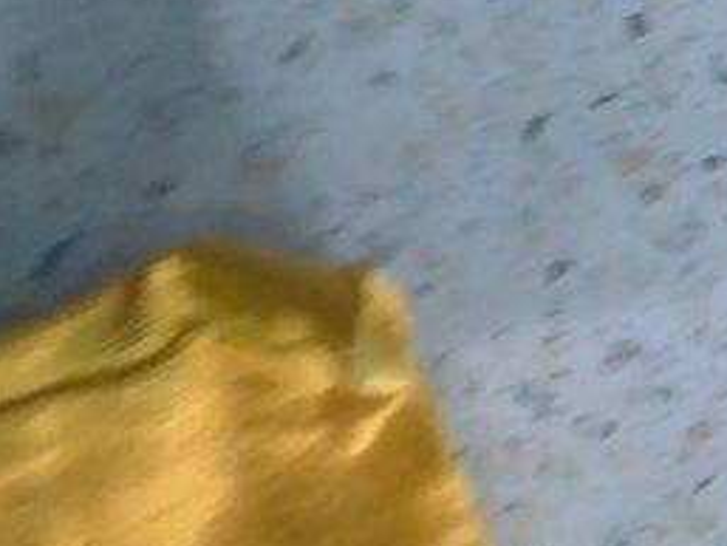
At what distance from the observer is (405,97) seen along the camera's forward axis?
0.373 ft

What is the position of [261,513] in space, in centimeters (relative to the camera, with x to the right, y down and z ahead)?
(-1.1, 2.5, 11.7)

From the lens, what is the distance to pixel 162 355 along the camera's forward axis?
0.354ft

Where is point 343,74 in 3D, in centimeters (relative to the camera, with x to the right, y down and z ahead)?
(-0.2, -2.0, 11.1)

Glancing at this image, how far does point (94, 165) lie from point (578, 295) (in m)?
0.053

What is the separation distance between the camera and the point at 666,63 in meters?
0.120

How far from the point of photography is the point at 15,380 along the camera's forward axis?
0.346 ft

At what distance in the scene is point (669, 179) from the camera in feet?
0.403

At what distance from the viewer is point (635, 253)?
0.406 feet

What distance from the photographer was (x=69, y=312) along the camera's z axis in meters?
0.105

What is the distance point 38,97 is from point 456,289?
1.87 inches

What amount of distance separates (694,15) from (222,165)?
51 mm

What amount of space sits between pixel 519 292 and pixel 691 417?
25mm

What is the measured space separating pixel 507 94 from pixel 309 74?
2.1 centimetres

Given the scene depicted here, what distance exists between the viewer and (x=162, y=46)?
0.106 metres

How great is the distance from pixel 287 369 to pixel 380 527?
0.88 inches

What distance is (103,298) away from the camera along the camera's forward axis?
0.346ft

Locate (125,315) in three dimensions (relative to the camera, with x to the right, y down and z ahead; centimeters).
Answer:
(-2.3, 0.4, 10.6)
